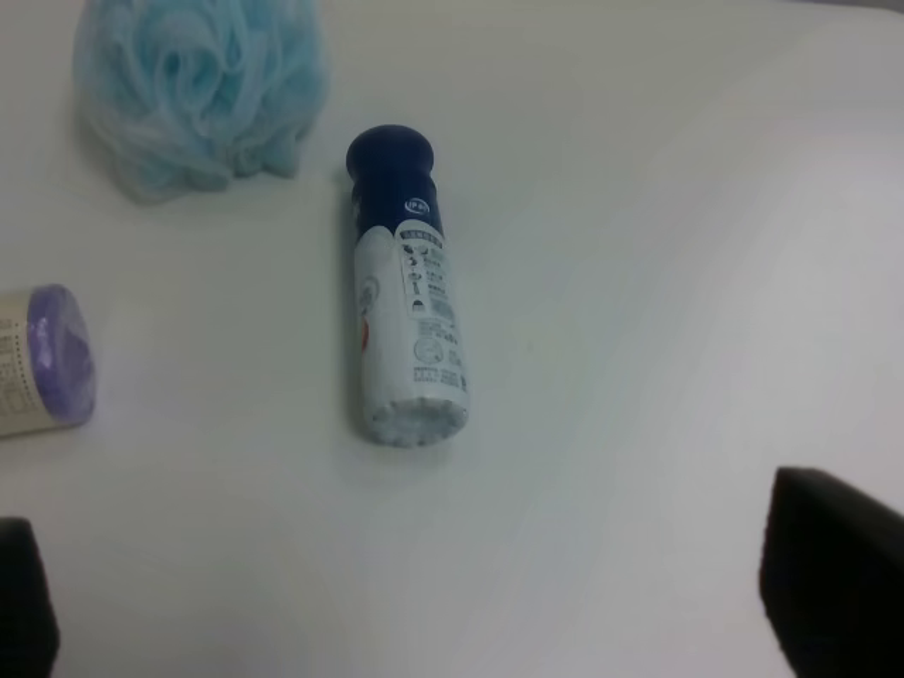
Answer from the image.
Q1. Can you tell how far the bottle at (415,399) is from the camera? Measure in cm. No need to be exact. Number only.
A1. 37

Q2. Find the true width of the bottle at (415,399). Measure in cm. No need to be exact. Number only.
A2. 4

